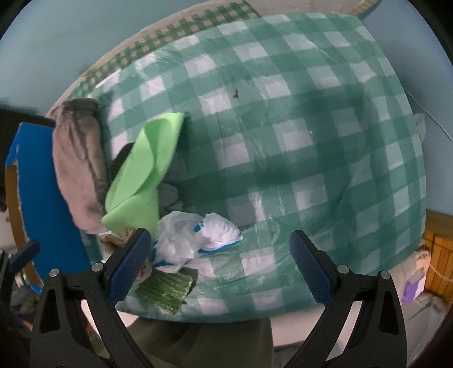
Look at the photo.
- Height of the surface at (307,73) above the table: 0.0 inches
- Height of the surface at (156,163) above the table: 1.8 inches
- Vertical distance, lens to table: 6.9 inches
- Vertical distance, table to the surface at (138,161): 1.9 inches
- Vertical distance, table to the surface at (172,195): 0.7 inches
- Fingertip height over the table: 1.9 inches
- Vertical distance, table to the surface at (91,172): 1.1 inches
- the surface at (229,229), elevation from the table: 1.4 inches
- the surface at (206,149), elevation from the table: 0.0 inches
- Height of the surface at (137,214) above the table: 2.1 inches
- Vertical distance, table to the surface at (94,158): 1.0 inches
